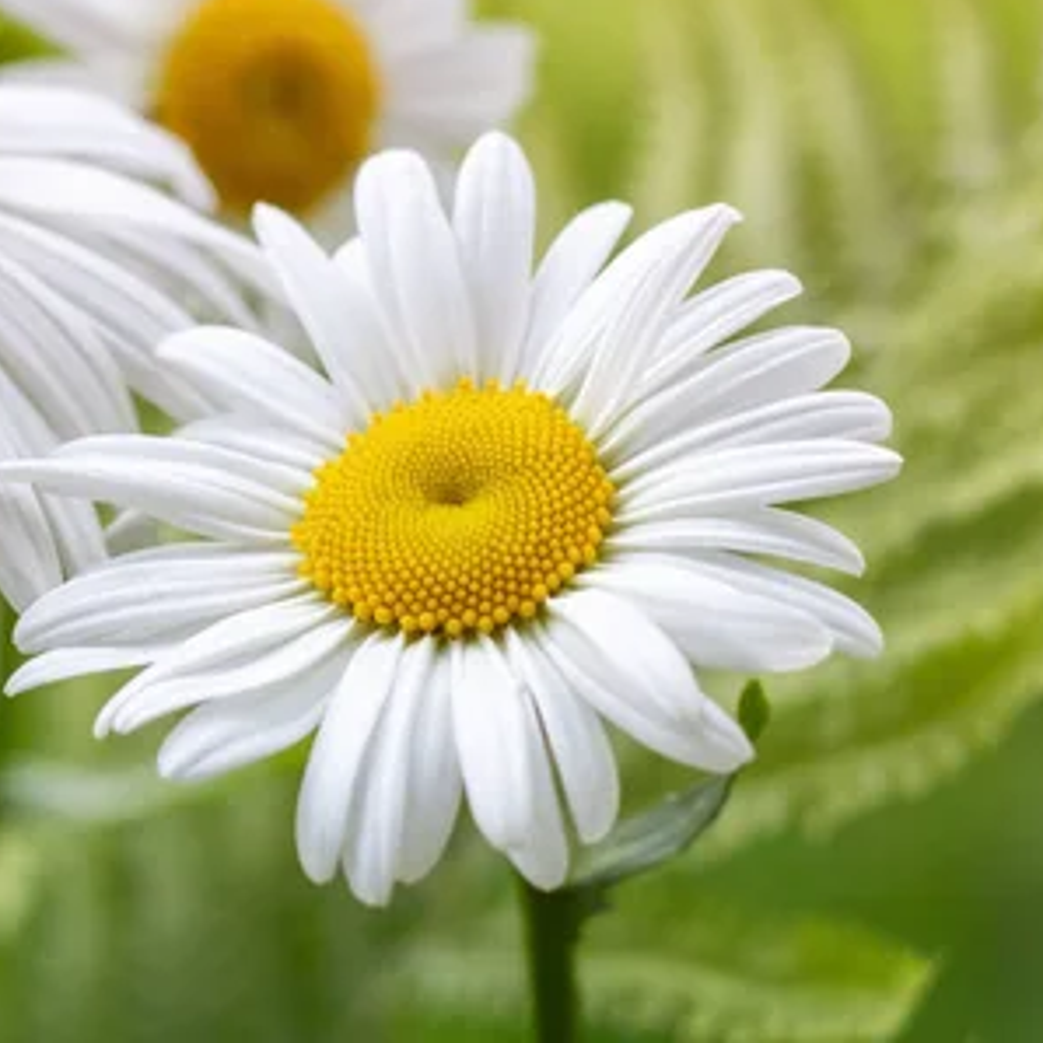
(1) So how far is the green leaf located at column 666, row 820 from the surface at column 211, row 50, in millimetres? No need to be exact. Say it as you would aloud.
Solution: Seventy-six millimetres
(2) How far back from the lens is the green leaf located at column 666, row 820, in millimetres? No need to be exact. Say it as you would aloud.
Solution: Two hundred four millimetres
(3) Depth reading at the surface at column 411, row 288, in millimetres? No need to be exact. Say it as you would aloud.
Solution: Two hundred eleven millimetres
(4) distance from camera to the surface at column 292, row 15, in millimetres? No need to be exact. Say it as you would aloud.
Solution: Two hundred sixty-three millimetres
